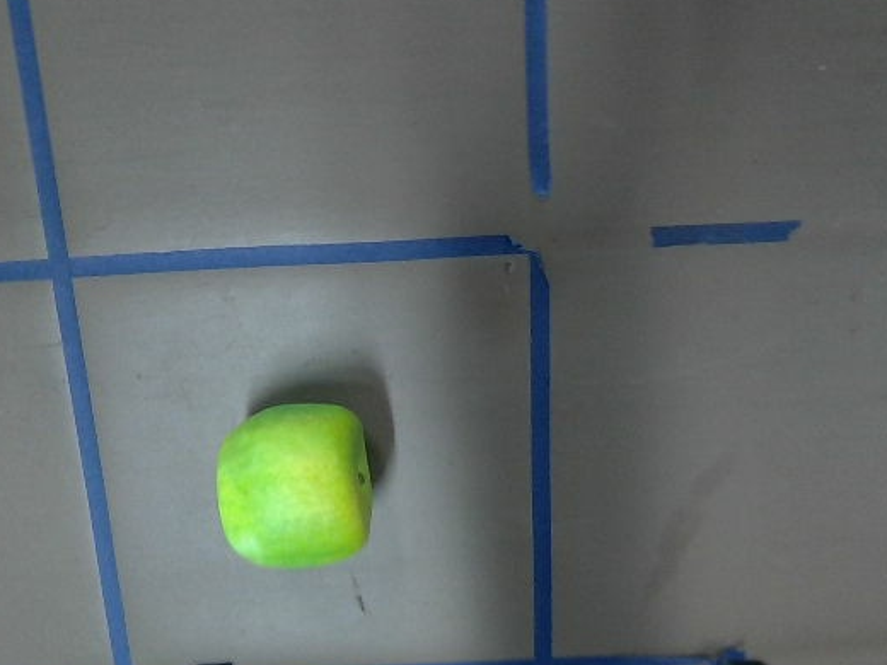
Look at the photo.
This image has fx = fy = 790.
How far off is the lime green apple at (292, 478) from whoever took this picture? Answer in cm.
Approximately 34.8 centimeters.
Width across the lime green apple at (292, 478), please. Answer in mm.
My estimate is 70 millimeters.
